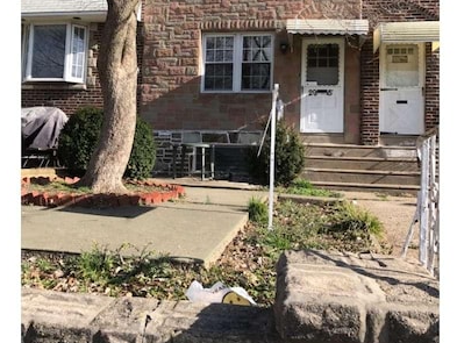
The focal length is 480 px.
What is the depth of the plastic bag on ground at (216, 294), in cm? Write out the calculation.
Endpoints: (185, 296), (255, 301)
Actual size ≈ 34.8 cm
Apparent size = √((255 − 185)² + (301 − 296)²) = 70 px
Distance = focal length × actual size ÷ apparent size = 480 × 34.8 ÷ 70 = 238.6 cm
